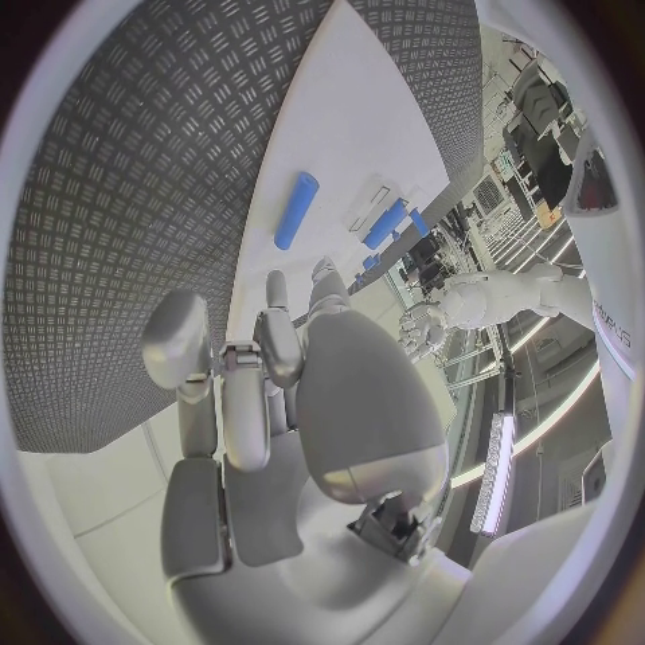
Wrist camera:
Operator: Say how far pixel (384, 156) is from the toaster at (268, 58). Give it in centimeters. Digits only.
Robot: Not in view
Operator: Does the photo show a cylinder?
Robot: Yes
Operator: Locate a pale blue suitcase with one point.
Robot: No pale blue suitcase visible
